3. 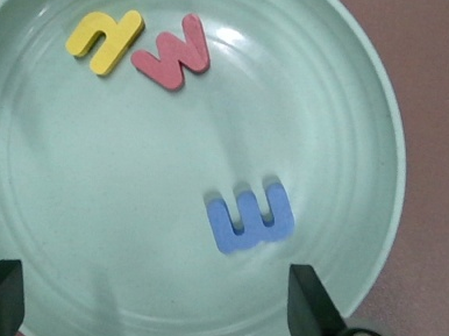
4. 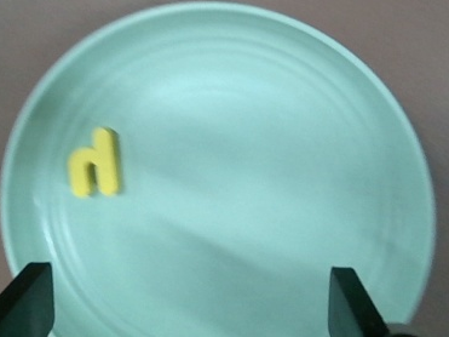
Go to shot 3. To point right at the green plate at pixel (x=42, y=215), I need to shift 2.4 in left and 0.3 in up.
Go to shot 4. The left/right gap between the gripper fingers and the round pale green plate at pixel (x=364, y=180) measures 3.1 in right.
